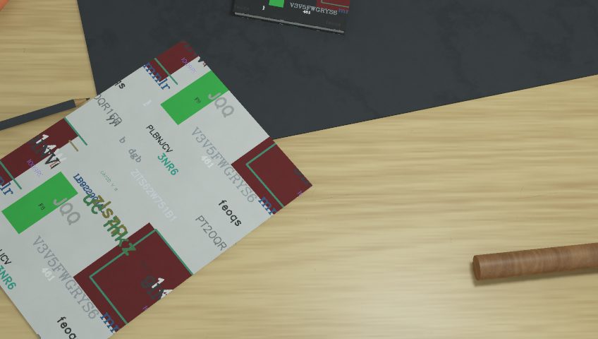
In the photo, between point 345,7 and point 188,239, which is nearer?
point 188,239

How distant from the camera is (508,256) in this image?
1.028 meters

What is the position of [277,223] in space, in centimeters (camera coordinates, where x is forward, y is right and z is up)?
(104.6, -2.1, -5.3)

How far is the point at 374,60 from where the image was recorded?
3.697 feet

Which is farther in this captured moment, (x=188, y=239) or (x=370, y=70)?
(x=370, y=70)

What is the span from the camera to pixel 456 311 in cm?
102.6

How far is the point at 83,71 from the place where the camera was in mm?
1094

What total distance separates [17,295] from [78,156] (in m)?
0.150

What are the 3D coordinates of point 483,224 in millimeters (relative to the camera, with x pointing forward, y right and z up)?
(1065, 184, -55)

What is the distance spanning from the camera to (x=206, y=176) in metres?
1.057

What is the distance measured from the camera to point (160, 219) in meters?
1.034

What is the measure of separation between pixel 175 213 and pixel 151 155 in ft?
0.218

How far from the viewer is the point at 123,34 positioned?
1112mm

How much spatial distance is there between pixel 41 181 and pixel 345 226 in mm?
300

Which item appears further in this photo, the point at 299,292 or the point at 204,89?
the point at 204,89

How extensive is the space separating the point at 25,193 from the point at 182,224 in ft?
0.509

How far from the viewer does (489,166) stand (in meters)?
1.092

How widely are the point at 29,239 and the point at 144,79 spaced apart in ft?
0.667

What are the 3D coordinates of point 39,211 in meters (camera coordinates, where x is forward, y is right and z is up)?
(1.026, -0.250, -0.040)

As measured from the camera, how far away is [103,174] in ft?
3.436

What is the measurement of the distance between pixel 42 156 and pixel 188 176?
14.5 centimetres
